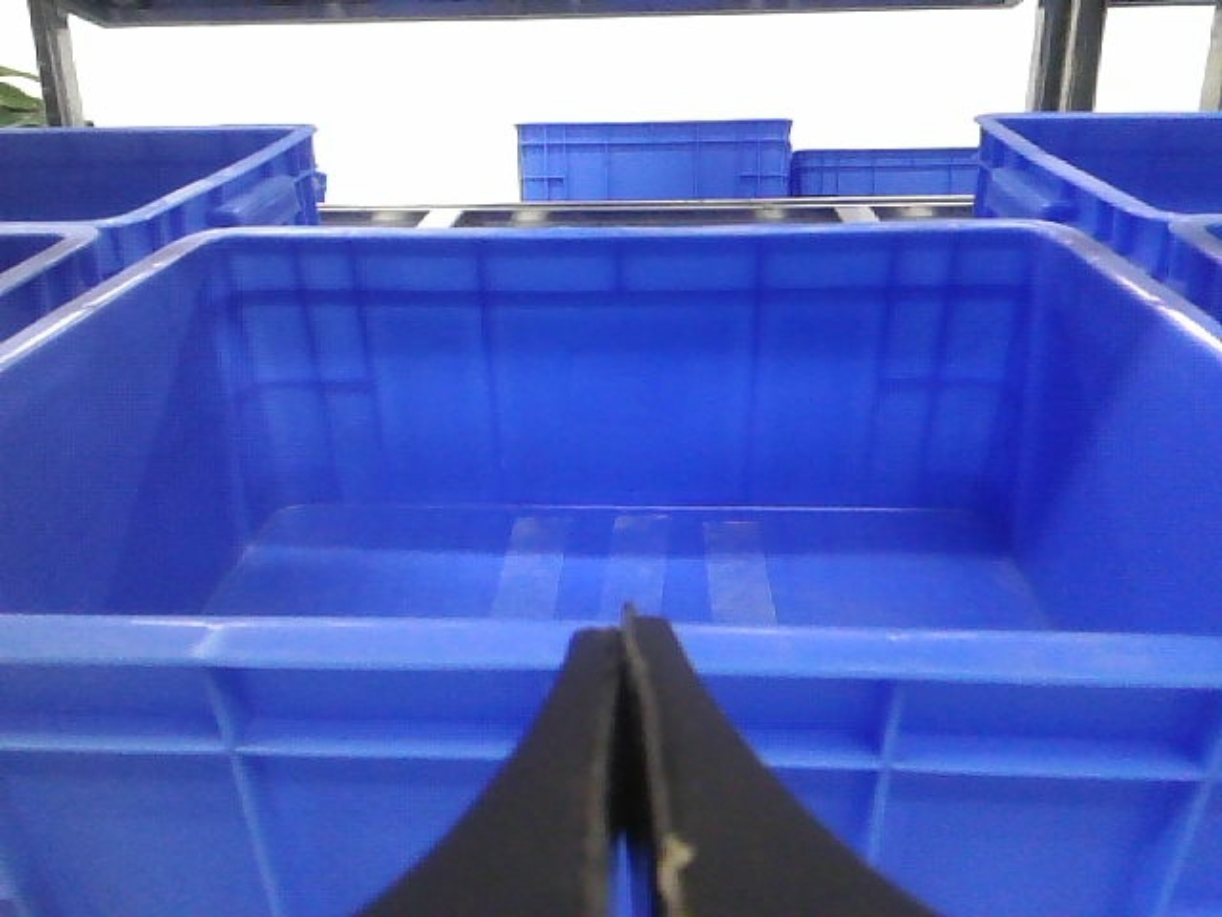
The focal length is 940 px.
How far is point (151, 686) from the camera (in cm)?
19.6
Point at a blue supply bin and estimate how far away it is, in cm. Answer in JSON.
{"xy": [655, 161], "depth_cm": 148.0}
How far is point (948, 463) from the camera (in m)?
0.51
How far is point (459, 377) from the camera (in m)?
0.50
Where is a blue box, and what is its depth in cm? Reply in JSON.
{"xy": [825, 172], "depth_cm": 179.0}
